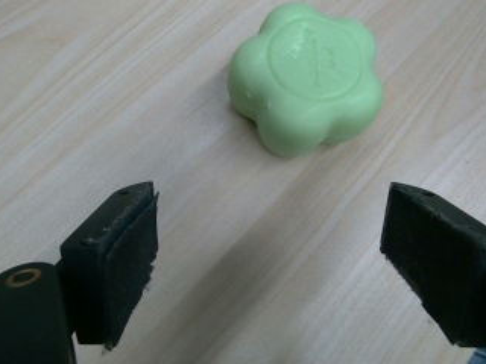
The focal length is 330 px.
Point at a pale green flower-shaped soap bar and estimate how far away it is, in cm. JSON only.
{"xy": [304, 88], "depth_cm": 12.7}
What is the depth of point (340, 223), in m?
0.151
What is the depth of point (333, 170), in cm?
15.7
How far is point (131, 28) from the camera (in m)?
0.169
